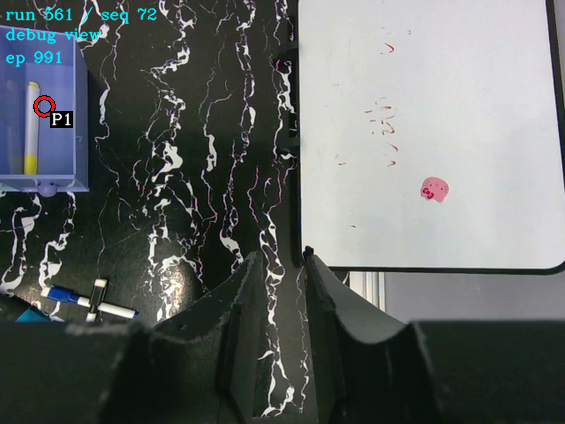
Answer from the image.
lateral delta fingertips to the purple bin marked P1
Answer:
30.0 cm to the left.
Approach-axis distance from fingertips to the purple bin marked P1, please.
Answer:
30.2 cm.
